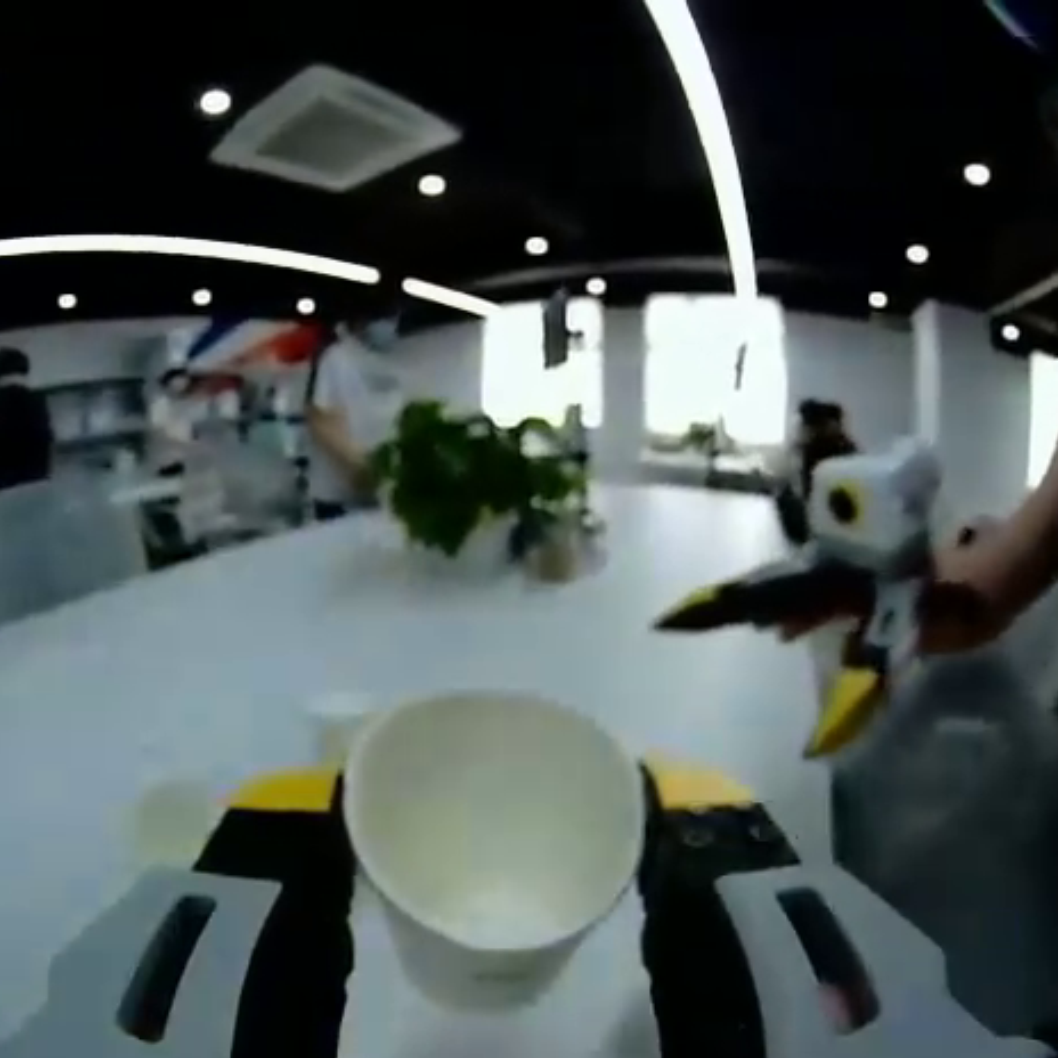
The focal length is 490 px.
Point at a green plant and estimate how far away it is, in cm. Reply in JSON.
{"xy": [454, 473], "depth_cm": 72.3}
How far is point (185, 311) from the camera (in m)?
4.052
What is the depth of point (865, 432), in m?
3.833
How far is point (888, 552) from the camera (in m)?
0.225
